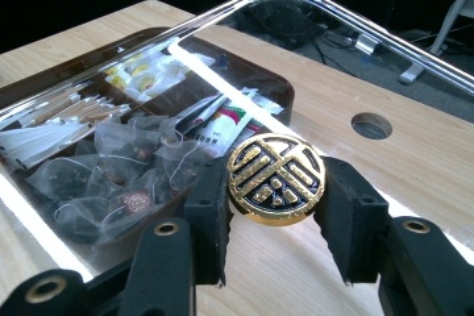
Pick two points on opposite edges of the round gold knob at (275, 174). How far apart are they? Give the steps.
Physical size ≈ 3.1 cm
Edges: (275, 134), (275, 225)
Size in the image = 225 - 134 = 91 px
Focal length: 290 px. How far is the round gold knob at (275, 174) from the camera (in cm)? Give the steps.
Distance = focal length * physical size / size in the image = 290 * 3.1 / 91 = 9.9 cm
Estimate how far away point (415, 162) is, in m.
0.318
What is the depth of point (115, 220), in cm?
21.1
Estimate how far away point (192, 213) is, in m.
0.071
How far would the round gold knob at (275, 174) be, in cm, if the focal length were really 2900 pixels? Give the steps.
Distance = focal length * physical size / size in the image = 2900 * 3.1 / 91 = 98.8 cm
